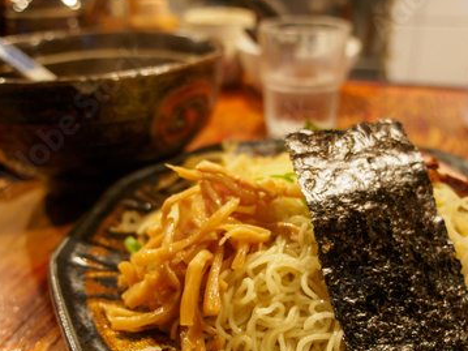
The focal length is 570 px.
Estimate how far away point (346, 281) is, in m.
0.229
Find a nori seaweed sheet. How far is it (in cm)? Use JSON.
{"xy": [390, 264], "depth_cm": 23.3}
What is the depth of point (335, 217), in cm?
23.3
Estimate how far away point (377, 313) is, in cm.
22.6
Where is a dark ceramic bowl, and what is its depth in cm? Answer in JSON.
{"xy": [86, 102], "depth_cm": 28.9}
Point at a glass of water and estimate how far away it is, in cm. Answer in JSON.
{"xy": [301, 71], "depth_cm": 42.6}
